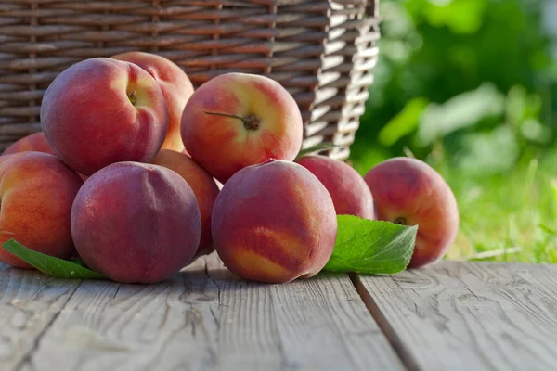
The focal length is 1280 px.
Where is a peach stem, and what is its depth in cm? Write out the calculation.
Location: (246, 121)
Edge pixels: (203, 111), (259, 123)
Size in the image = √((259 − 203)² + (123 − 111)²) = 57 px
Physical size ≈ 3.4 cm
Depth = focal length × physical size / size in the image = 1280 × 3.4 / 57 = 76.4 cm
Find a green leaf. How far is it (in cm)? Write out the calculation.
Location: (371, 247)
Edge pixels: (334, 248), (414, 245)
Size in the image = √((414 − 334)² + (248 − 245)²) = 80 px
Physical size ≈ 4.6 cm
Depth = focal length × physical size / size in the image = 1280 × 4.6 / 80 = 73.6 cm
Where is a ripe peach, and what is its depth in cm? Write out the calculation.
Location: (136, 223)
Edge pixels: (71, 211), (200, 234)
Size in the image = √((200 − 71)² + (234 − 211)²) = 131 px
Physical size ≈ 7.1 cm
Depth = focal length × physical size / size in the image = 1280 × 7.1 / 131 = 69.4 cm
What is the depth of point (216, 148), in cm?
75.1
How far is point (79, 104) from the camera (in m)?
0.72
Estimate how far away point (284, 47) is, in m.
0.89
